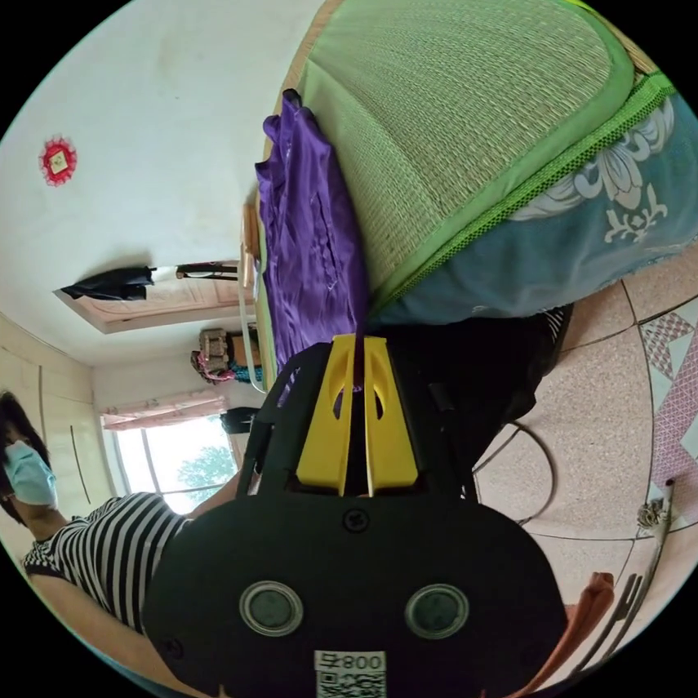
Q: Does the spot at pixel column 225, row 342 lie farther from the camera than the spot at pixel column 280, row 424?
A: Yes.
Q: Check whether the spot at pixel column 444, row 210 lies at a greater depth than the spot at pixel column 224, row 326.
A: No.
Q: the camera and the spot at pixel column 166, row 415 more than 1.5m apart?
A: Yes.
Q: Tell me how far it is between the spot at pixel column 166, row 415 and the spot at pixel column 225, row 342. Reply in plain English.
A: ~1.4m
Q: If I'm looking through this camera, how far away is the spot at pixel column 517, row 265? Reply in plain English.
A: Its depth is about 0.1m.
